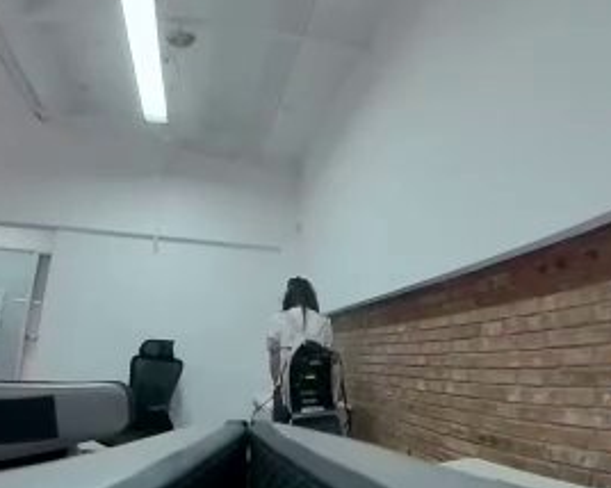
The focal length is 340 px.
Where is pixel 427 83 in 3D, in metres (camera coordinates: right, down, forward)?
(0.647, -0.825, 1.693)

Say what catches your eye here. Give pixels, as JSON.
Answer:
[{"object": "backpack", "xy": [302, 354]}]

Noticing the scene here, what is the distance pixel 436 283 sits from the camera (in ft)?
5.58

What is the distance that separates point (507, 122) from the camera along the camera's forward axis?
1.18 meters

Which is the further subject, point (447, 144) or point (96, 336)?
point (96, 336)

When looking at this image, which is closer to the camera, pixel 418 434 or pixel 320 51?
pixel 418 434

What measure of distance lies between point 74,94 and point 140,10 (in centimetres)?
171.5

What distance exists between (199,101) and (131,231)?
1.45 meters

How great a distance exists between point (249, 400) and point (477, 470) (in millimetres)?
2345

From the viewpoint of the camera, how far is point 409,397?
174.0cm

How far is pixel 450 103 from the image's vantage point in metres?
1.51

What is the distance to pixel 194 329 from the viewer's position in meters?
2.98

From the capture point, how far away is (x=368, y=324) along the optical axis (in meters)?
2.32

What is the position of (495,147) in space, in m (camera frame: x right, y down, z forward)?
(0.722, -0.362, 1.231)

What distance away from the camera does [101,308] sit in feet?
9.11

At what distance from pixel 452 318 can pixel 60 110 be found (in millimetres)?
4168

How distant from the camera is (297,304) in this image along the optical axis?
2.46m

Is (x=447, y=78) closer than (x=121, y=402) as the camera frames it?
No
